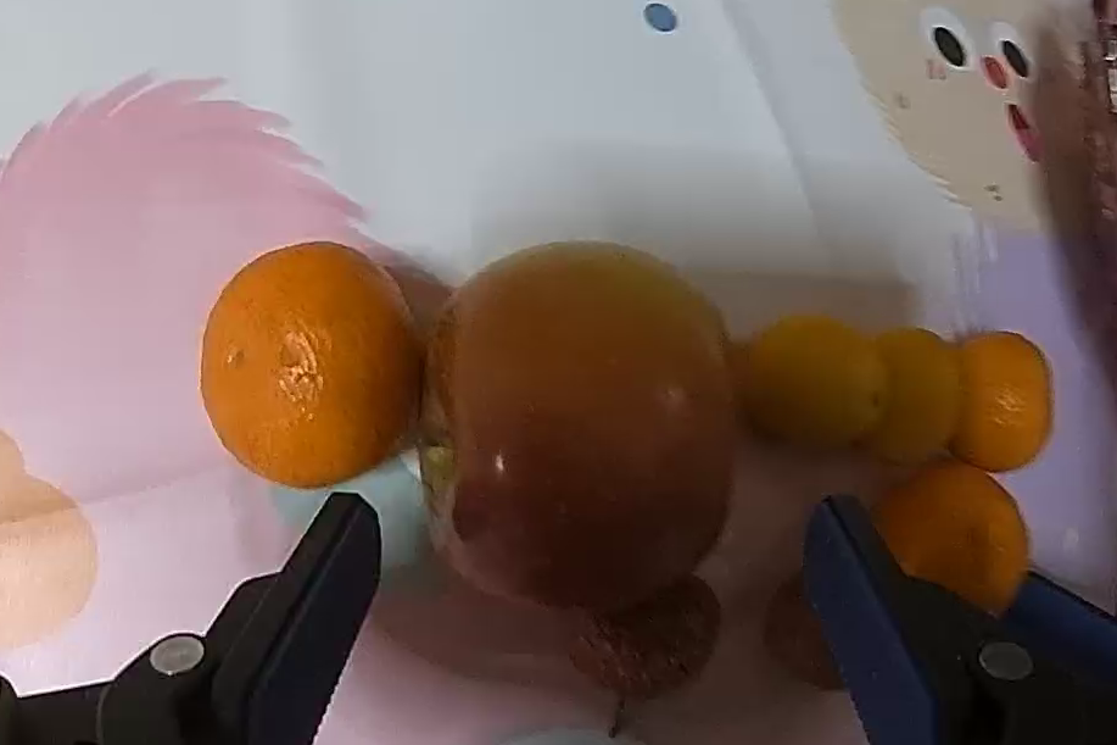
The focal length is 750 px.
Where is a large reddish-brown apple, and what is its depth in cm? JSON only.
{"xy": [576, 372], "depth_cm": 11.0}
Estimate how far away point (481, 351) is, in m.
0.112
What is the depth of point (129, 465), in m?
0.138
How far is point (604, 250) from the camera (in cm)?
12.8
